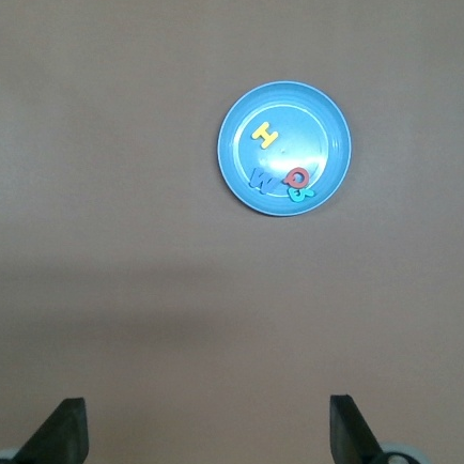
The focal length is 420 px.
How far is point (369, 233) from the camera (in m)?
0.645
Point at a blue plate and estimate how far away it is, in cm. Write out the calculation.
Location: (284, 136)
Edges: (284, 81), (284, 215)
Size in pixels = 215 − 81 = 134 px
Actual size ≈ 19.6 cm
Depth = focal length × actual size ÷ size in pixels = 420 × 19.6 ÷ 134 = 61.4 cm
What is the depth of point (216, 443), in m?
0.682
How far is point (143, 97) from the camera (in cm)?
63.3
